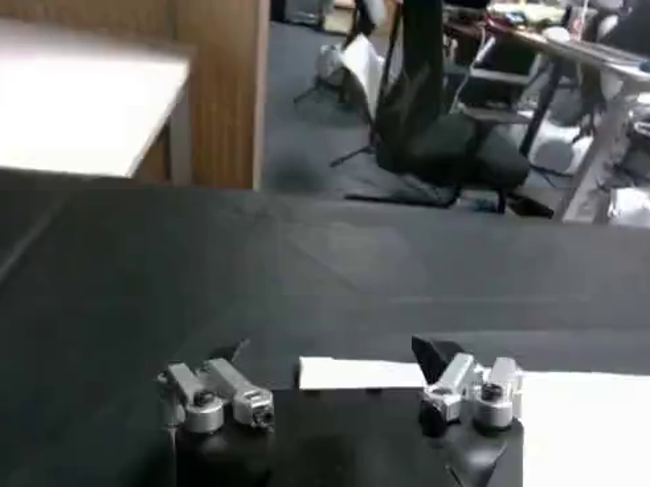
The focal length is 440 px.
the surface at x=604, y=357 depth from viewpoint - 30 centimeters
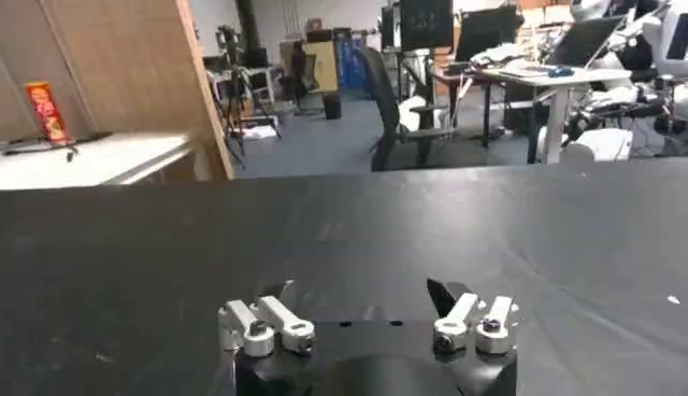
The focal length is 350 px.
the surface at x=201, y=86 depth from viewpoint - 109 centimeters
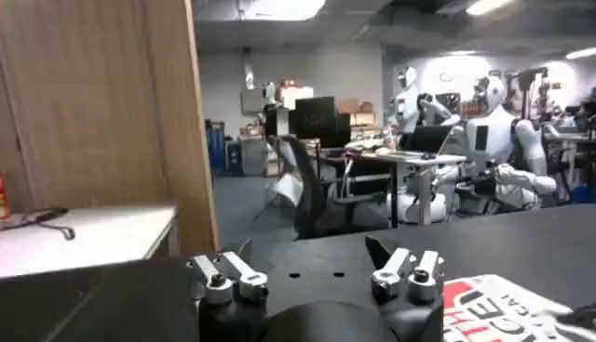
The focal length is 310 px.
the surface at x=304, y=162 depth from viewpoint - 180 centimeters
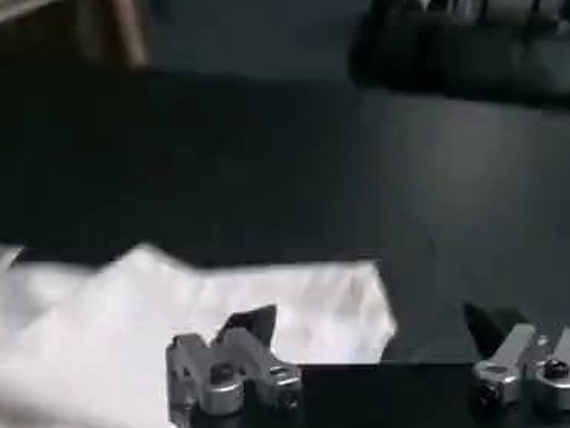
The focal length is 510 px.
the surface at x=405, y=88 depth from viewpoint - 159 centimeters
